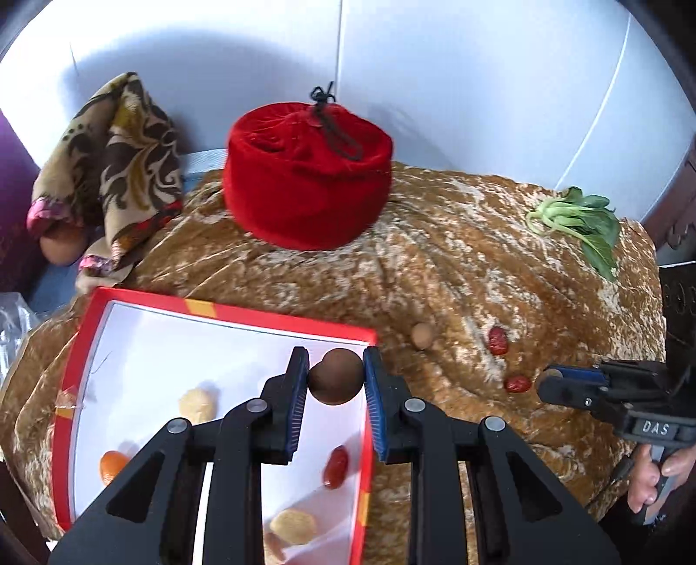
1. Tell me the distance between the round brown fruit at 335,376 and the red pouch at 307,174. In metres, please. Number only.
0.152
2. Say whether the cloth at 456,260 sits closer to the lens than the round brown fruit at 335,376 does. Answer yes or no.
no
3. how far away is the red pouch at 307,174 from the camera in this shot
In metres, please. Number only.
0.194
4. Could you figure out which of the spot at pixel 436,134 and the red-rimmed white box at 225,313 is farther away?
spot at pixel 436,134
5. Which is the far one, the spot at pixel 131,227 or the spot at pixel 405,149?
spot at pixel 405,149
